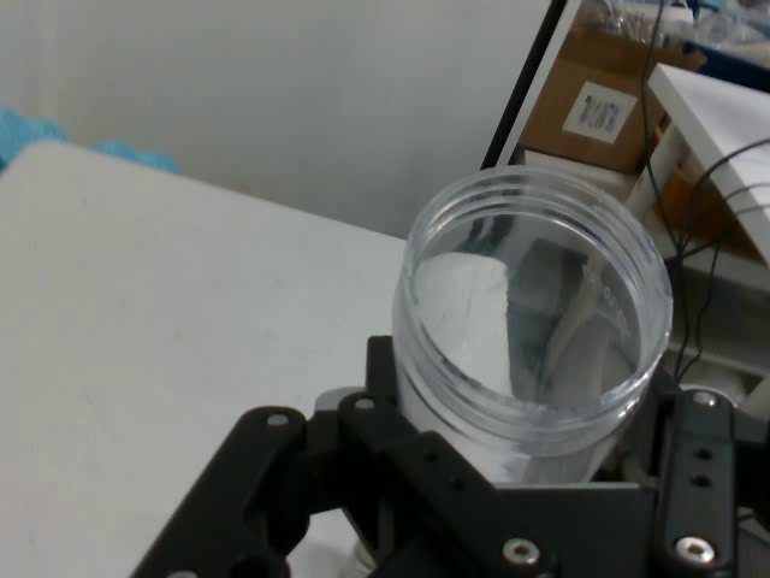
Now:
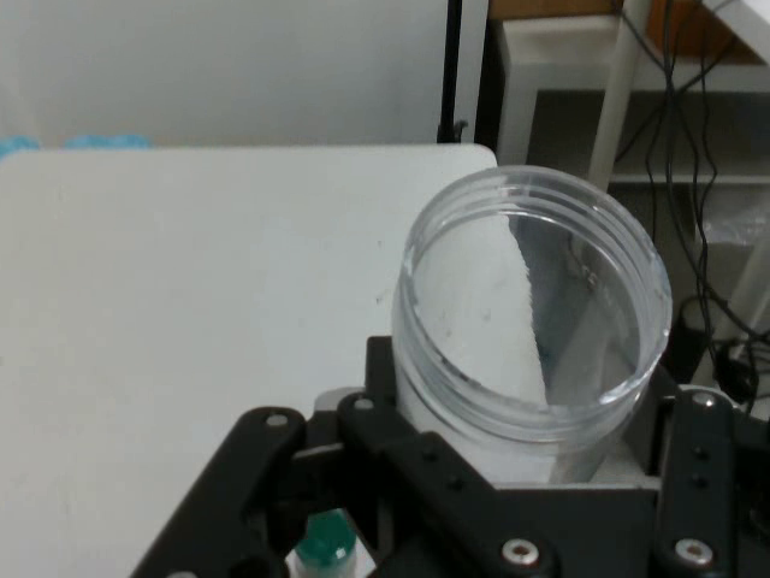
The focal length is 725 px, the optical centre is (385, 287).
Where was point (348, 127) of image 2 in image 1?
[359, 204]
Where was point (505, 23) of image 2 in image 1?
[527, 151]
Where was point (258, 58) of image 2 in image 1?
[296, 119]
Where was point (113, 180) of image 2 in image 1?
[141, 201]
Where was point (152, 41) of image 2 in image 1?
[202, 74]
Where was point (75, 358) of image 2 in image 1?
[67, 373]
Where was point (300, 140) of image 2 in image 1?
[310, 203]
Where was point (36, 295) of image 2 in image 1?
[41, 297]
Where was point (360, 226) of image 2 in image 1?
[369, 314]
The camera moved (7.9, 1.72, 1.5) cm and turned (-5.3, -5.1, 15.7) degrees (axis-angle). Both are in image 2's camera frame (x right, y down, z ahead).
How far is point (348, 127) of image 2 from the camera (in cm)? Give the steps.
In image 1: (359, 204)
Lens distortion: small
With the camera's turn undone = (359, 204) rotated by (5.3, 5.1, -15.7) degrees = (392, 137)
Parallax in x = 392 - 348 = 44 px
Pixels from centre = 392 - 385 = 7 px
Depth = (focal length · move right - pixels from centre · move ahead) / parallax = (725 · 7.9 - 7 · 1.5) / 44 = (5727.5 - 10.5) / 44 = 5717 / 44 = 129.9 cm
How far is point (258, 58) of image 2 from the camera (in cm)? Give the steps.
In image 1: (296, 119)
Lens distortion: small
With the camera's turn undone = (296, 119) rotated by (5.3, 5.1, -15.7) degrees = (307, 72)
Parallax in x = 307 - 258 = 49 px
Pixels from centre = 307 - 385 = -78 px
Depth = (focal length · move right - pixels from centre · move ahead) / parallax = (725 · 7.9 - (-78) · 1.5) / 49 = (5727.5 - (-117)) / 49 = 5844.5 / 49 = 119.3 cm
